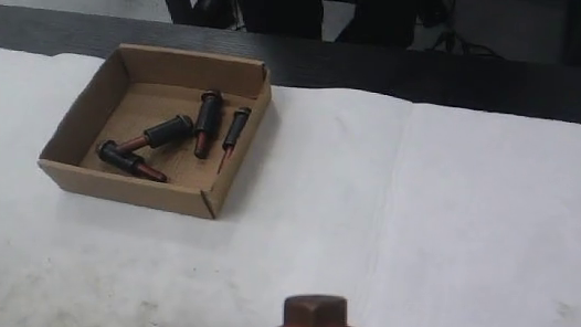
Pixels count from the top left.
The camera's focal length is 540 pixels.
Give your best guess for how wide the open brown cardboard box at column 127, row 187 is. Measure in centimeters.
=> Close to 16.7 centimeters.
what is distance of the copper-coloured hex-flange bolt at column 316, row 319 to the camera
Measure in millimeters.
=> It's 113 millimeters away.
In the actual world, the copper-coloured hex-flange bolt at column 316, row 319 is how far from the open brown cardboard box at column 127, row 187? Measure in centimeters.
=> The distance is about 37.3 centimeters.
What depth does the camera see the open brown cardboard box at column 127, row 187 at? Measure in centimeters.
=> About 44.7 centimeters from the camera.
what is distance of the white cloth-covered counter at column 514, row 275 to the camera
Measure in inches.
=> 15.9 inches from the camera.
